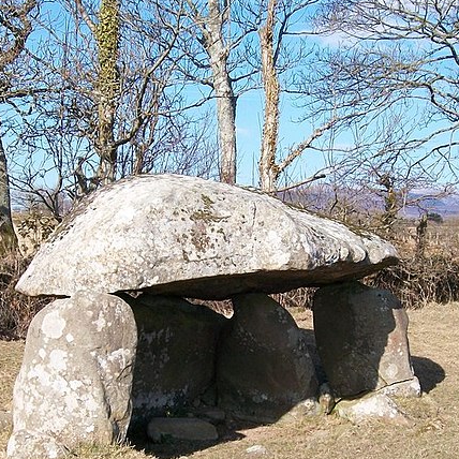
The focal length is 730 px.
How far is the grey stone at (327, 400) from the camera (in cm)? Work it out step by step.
Edge pixels: (322, 383), (329, 414)
Physical span ≈ 31.3 cm
Span in pixels = √((329 - 322)² + (414 - 383)²) = 32 px
Depth = focal length · physical span / span in pixels = 730 · 31.3 / 32 = 714.0 cm
